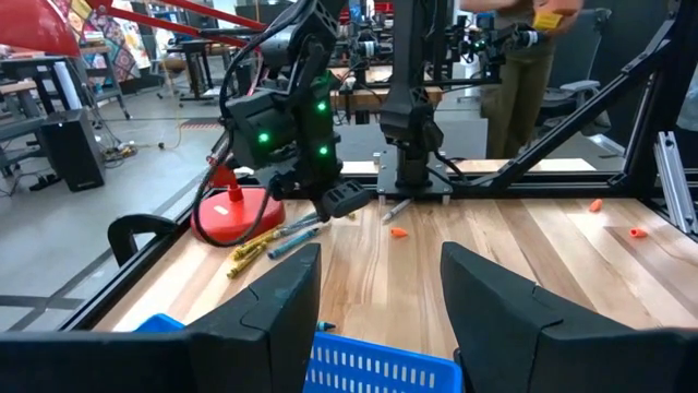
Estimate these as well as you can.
the blue crayon seen at 311,234 lateral side relative to the gripper = left
Image-frame vertical shift to point the fingers at the blue basket seen at 354,366 = down
the blue basket seen at 354,366 L-R distance from jaws = left: 0.8 centimetres
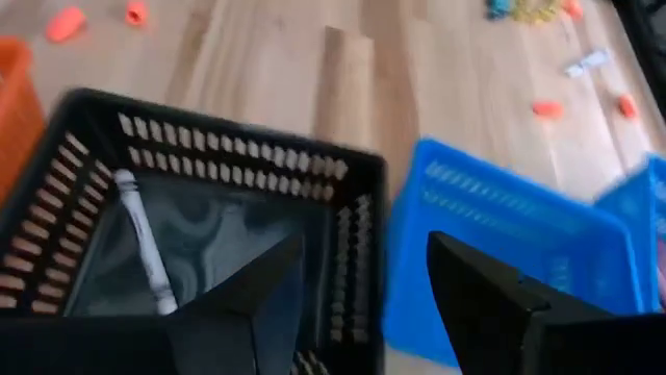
the orange basket seen at 22,118 lateral side relative to the gripper = left
Image-frame vertical shift to point the fingers at the orange basket seen at 22,118 = up
the blue basket seen at 558,239 L-R distance from jaws = right: 14.3 centimetres
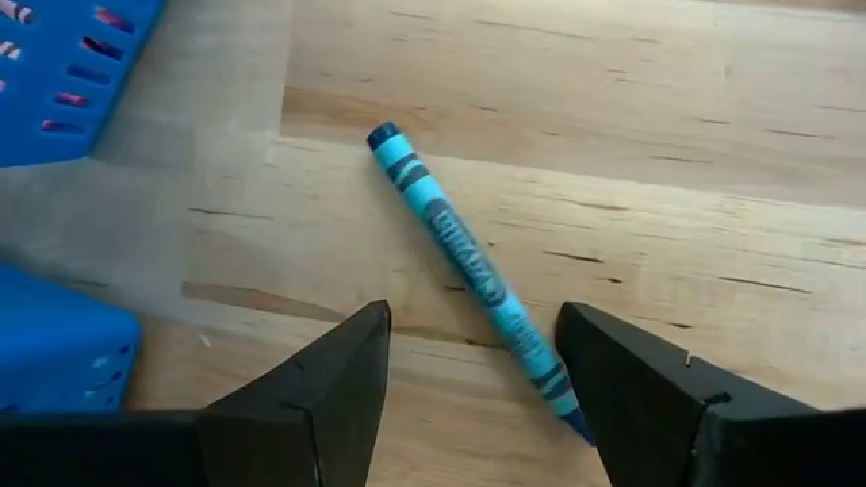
the blue basket seen at 73,41 lateral side relative to the gripper = left
Image-frame vertical shift to point the fingers at the blue basket seen at 73,41 = up
the blue crayon seen at 428,202 L-R distance from jaws = left: 1.4 centimetres
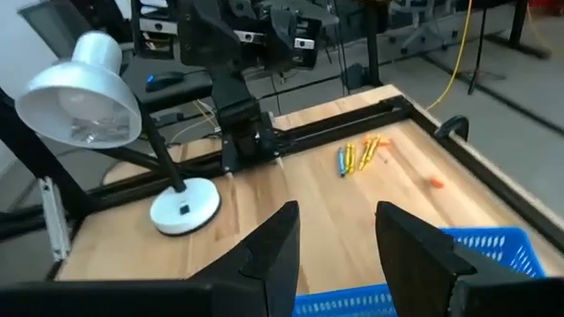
the blue basket seen at 352,310 lateral side relative to the gripper = right
Image-frame vertical shift to point the fingers at the blue basket seen at 352,310 = down
